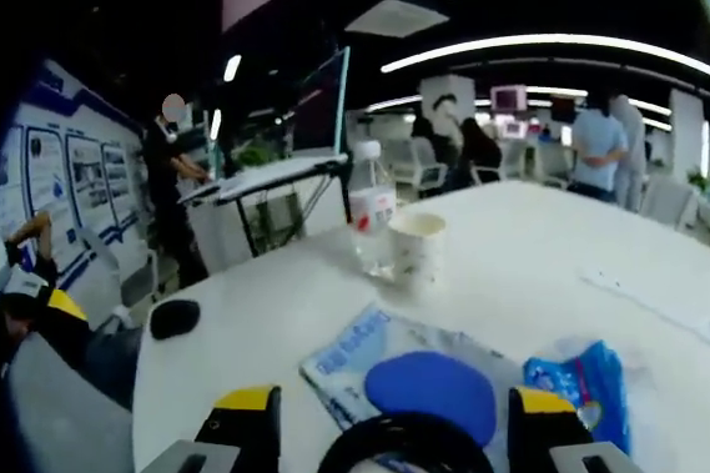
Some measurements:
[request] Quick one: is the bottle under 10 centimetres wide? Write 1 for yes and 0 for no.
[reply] 1
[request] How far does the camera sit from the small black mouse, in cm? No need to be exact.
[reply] Around 27 centimetres.
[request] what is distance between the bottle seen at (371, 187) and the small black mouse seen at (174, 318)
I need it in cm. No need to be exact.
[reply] Around 33 centimetres.
